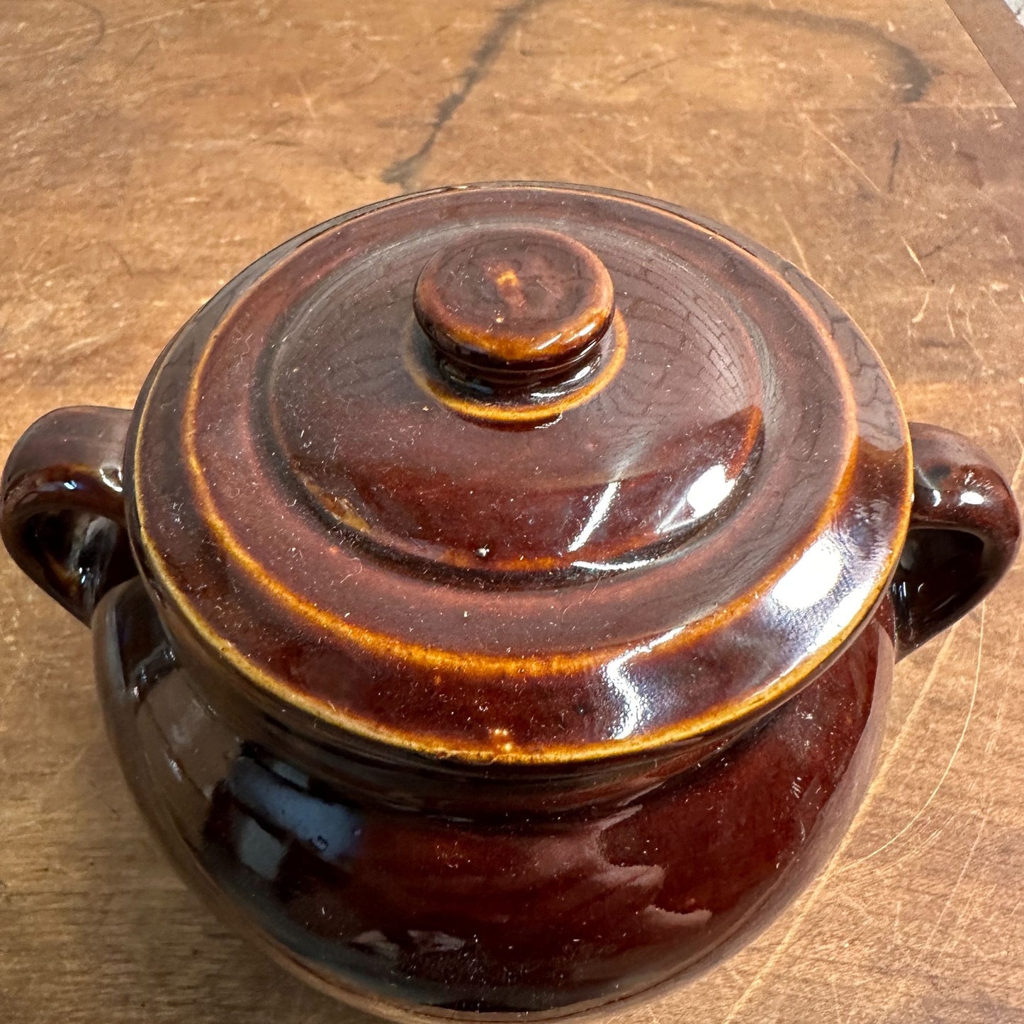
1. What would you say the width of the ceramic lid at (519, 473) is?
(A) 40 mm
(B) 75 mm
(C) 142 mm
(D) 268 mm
(C)
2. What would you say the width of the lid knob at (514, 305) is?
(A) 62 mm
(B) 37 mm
(B)
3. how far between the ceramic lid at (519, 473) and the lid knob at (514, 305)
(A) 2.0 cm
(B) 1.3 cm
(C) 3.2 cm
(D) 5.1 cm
(C)
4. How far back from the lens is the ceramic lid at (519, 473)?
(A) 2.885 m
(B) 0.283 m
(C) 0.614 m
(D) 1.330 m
(B)
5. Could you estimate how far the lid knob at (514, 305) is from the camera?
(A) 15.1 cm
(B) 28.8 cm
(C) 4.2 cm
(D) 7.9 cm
(B)
